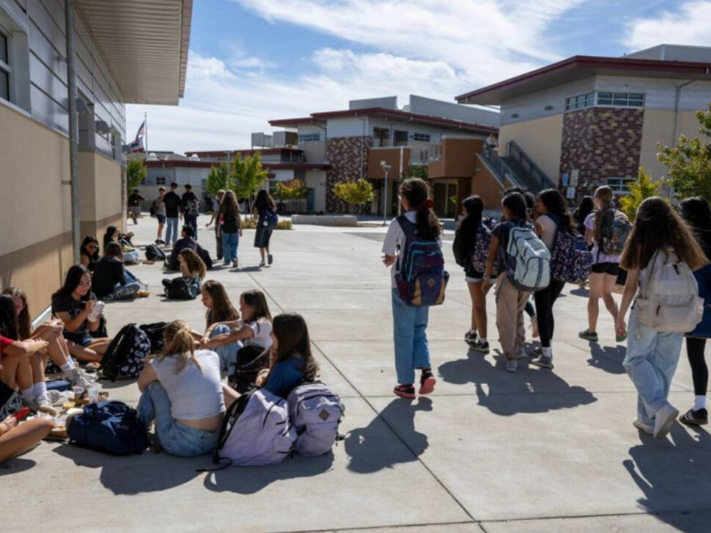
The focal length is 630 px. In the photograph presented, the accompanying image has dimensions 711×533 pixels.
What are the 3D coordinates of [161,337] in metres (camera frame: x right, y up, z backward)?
(-1.85, -0.68, -5.99)

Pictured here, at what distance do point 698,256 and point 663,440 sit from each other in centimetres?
135

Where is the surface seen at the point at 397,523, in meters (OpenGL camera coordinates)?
(0.22, -1.33, -3.28)

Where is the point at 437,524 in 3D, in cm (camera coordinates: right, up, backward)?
(43, -134, -328)

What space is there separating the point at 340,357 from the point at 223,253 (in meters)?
7.78

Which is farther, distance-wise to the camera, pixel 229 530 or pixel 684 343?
pixel 684 343

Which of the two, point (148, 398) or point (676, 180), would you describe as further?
point (676, 180)

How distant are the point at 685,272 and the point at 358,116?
49.5 meters

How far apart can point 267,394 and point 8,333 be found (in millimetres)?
1900

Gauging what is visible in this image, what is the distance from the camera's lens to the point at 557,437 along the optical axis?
459 centimetres

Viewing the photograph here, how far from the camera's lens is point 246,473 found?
3788 millimetres

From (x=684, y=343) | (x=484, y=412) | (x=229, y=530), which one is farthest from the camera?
(x=684, y=343)

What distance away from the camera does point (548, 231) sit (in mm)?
6643

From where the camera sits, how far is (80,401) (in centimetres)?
481

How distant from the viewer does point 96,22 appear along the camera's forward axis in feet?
37.7

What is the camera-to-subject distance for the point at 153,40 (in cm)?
1264

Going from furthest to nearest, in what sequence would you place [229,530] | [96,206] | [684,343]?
[96,206]
[684,343]
[229,530]

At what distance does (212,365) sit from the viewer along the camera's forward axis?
409 cm

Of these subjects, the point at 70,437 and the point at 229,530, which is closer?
the point at 229,530

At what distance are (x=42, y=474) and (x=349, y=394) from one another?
248 cm

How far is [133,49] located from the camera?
1361 cm

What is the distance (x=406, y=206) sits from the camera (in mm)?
5223

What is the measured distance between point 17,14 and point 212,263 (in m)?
7.16
